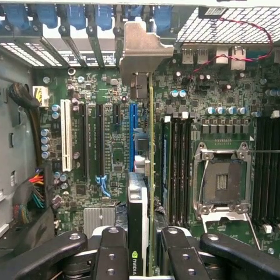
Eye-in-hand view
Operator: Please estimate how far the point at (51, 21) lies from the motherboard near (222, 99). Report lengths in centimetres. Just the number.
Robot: 21.7
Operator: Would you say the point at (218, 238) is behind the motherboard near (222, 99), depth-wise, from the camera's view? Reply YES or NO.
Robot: NO.
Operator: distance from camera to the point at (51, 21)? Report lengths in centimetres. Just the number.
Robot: 15.8
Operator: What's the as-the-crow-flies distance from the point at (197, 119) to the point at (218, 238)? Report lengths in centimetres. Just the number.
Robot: 20.9
